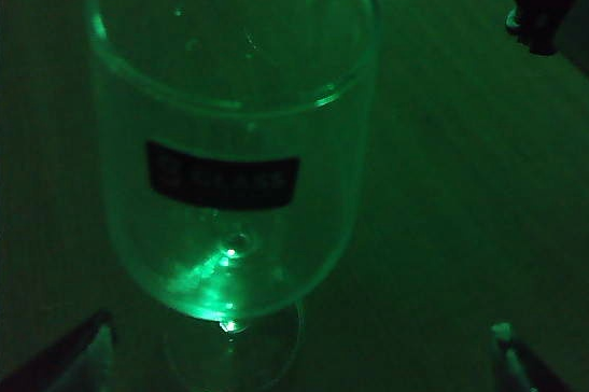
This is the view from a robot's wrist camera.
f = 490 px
how far forward must the claw go to be level with the dark label seen at column 205, row 182
(Unit: millimetres)
12 millimeters
Operator question: how far should I jog the arm left/right and up/down to center on the dark label seen at column 205, row 182 (millimetres)?
left: 18 millimeters, up: 27 millimeters
